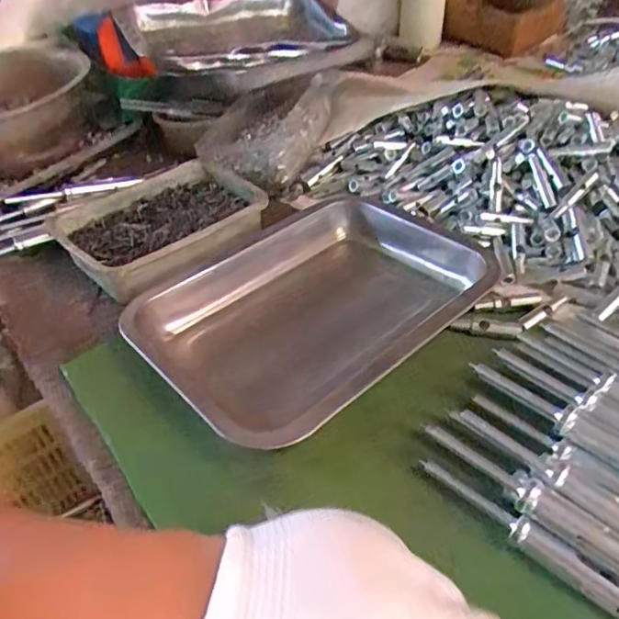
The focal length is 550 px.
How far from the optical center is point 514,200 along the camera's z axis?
0.494 meters

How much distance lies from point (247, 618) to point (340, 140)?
521 millimetres

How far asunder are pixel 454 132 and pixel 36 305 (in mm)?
420

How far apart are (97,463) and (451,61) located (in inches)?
28.91

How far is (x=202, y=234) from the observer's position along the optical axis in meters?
0.475

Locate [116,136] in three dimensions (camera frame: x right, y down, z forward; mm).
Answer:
(-236, -211, 672)

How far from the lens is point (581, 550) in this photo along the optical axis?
273 mm

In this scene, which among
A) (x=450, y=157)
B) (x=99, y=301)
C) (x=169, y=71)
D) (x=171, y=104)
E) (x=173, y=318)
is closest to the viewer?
(x=173, y=318)

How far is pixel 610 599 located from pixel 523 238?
0.288 metres

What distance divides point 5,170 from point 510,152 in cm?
53.3

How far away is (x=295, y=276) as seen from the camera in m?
0.491

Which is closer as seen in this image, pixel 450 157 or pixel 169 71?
pixel 450 157

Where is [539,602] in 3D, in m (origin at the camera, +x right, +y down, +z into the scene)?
(0.118, 0.150, 0.284)

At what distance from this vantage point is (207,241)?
48.0 centimetres

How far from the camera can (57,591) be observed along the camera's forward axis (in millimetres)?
200

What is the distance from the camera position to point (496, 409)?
1.167 feet

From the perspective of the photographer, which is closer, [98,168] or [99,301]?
[99,301]

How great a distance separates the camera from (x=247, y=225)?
508 millimetres

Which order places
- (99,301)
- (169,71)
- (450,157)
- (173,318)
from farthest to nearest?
1. (169,71)
2. (450,157)
3. (99,301)
4. (173,318)

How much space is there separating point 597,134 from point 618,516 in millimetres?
361

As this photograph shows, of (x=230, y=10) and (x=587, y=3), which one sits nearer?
(x=230, y=10)

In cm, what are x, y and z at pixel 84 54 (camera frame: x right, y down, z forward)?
(-26.9, -30.4, 65.9)

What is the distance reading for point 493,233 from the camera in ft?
1.565
